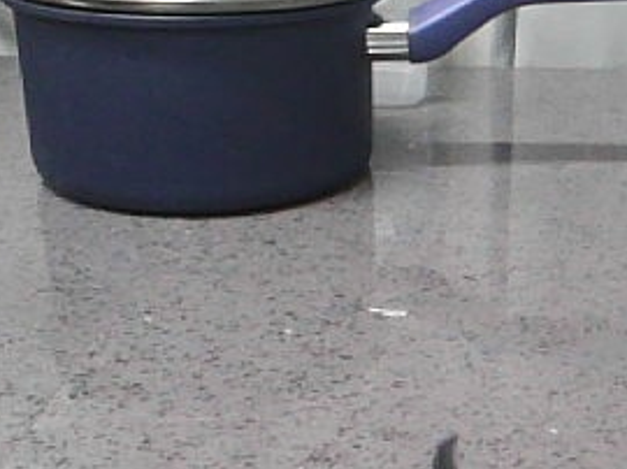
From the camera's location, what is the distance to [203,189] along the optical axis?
18.44 inches

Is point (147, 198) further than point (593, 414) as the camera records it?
Yes

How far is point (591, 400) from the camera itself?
1.053ft

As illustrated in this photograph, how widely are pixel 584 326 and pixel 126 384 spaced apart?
147 mm

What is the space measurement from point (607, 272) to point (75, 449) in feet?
0.657

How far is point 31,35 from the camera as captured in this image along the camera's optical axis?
1.577 feet

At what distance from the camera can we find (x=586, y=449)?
0.297m

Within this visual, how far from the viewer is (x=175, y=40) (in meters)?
0.445

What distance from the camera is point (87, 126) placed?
47.5 centimetres

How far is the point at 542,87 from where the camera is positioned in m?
0.676

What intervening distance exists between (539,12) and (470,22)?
243mm

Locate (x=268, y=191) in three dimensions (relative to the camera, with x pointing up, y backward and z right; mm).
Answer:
(18, -474, -18)

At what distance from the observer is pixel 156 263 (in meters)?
0.433

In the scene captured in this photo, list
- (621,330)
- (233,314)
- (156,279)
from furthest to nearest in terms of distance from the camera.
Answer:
(156,279) > (233,314) > (621,330)

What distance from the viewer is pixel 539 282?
1.321 ft

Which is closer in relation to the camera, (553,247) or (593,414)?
(593,414)

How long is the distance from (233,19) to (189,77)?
29mm

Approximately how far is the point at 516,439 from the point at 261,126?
0.666 ft

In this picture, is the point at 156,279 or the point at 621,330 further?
the point at 156,279

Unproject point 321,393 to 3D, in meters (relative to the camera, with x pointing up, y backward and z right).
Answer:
(-0.047, -0.333, 0.002)

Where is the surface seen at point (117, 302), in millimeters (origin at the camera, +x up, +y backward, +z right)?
(-24, -401, -67)

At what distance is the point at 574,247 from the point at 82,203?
0.211 metres

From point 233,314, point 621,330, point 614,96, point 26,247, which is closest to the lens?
point 621,330
